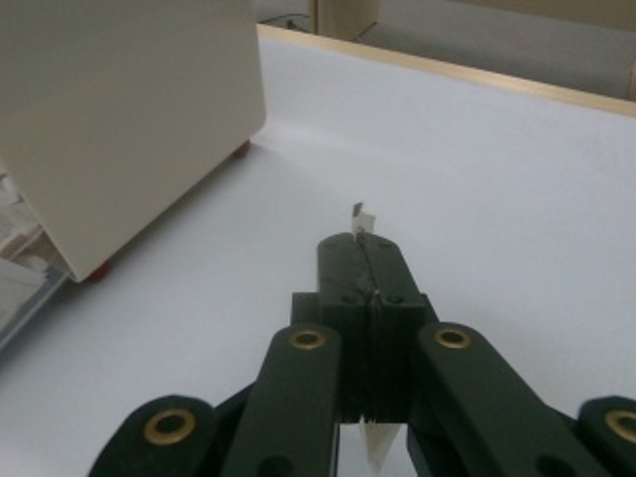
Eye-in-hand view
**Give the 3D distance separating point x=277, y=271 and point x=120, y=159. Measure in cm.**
~9.2 cm

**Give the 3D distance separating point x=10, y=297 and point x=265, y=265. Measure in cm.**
~11.3 cm

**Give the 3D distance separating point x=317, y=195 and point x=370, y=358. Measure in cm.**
~19.0 cm

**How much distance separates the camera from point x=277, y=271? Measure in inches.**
Close to 9.0 in.

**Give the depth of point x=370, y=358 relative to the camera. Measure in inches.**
About 3.3 in.

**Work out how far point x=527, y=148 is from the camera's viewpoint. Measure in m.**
Point x=527, y=148 sits about 0.299 m away.

